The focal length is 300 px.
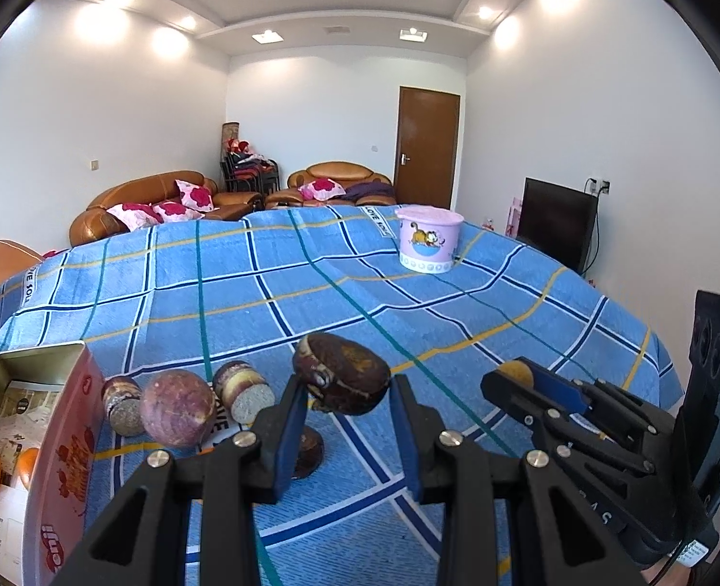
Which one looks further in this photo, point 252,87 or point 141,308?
point 252,87

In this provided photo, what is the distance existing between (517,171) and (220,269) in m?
3.012

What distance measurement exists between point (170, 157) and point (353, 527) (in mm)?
3740

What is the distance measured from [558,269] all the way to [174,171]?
3.726m

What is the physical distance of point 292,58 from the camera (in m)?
3.268

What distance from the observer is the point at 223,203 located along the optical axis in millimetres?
2989

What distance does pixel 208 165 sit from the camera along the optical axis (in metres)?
3.433

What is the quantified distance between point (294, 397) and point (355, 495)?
0.082 meters

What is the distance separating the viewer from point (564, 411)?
0.109 m

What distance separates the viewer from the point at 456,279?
0.411m

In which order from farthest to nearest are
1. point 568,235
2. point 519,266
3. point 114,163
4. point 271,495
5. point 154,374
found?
point 114,163 > point 568,235 > point 519,266 > point 154,374 > point 271,495

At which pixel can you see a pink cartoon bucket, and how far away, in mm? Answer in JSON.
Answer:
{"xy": [429, 240], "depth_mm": 403}

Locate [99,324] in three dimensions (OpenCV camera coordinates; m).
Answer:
(-0.296, 0.031, 0.236)

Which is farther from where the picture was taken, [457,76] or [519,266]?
[457,76]

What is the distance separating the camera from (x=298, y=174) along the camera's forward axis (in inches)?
143.61

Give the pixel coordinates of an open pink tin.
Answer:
(68, 442)

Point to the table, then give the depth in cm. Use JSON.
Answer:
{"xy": [573, 326], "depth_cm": 28.7}

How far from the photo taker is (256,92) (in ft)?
11.397

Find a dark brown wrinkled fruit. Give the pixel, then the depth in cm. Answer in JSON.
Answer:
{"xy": [341, 373], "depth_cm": 10.1}

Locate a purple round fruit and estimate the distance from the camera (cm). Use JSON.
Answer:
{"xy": [177, 414], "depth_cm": 12.6}

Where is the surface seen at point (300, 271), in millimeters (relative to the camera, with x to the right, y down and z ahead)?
(-79, -29, 388)

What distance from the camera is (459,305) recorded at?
337 millimetres
